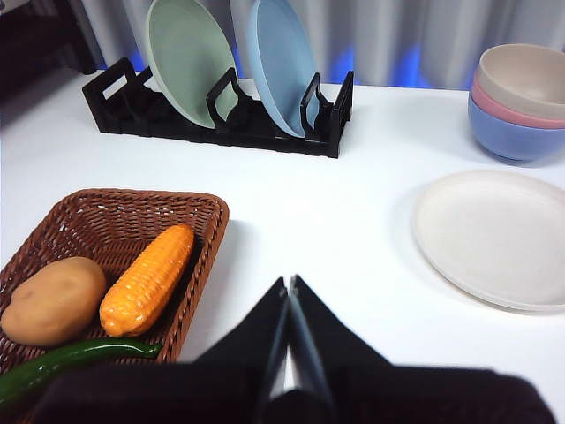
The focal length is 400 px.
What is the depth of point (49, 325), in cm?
32.9
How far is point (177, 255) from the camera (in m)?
0.39
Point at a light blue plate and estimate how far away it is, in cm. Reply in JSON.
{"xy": [278, 58], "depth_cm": 58.5}
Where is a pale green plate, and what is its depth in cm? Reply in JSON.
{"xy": [183, 58], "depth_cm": 60.6}
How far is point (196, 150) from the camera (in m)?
0.62
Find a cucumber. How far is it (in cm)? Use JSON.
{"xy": [75, 359], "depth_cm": 32.9}
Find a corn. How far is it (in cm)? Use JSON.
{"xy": [147, 279], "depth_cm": 35.7}
